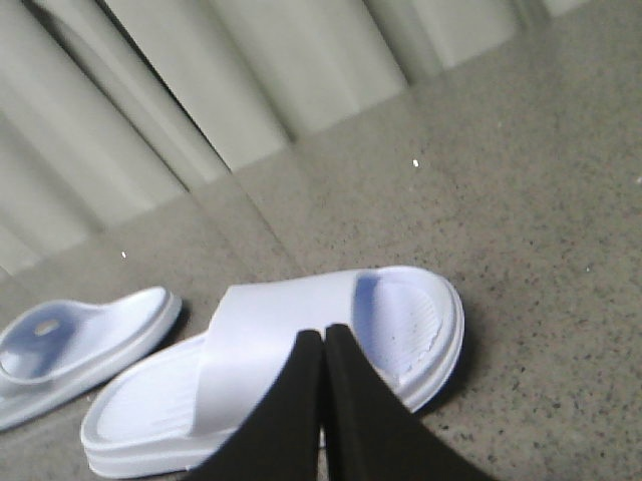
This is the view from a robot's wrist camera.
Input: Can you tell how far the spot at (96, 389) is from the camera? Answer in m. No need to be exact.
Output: approx. 0.38 meters
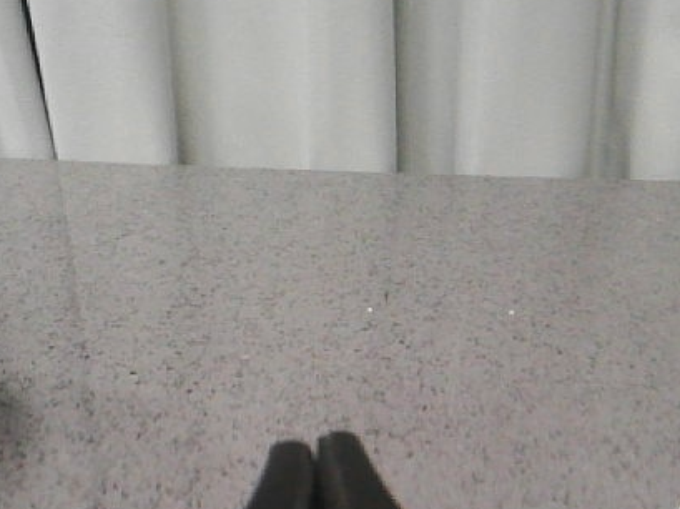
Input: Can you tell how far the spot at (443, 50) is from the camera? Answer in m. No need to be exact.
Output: approx. 0.57 meters
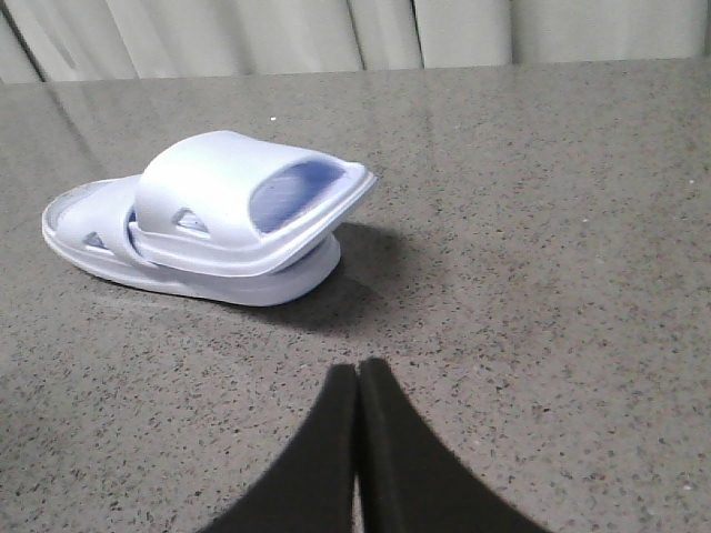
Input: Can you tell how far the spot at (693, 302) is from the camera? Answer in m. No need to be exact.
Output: approx. 0.27 meters
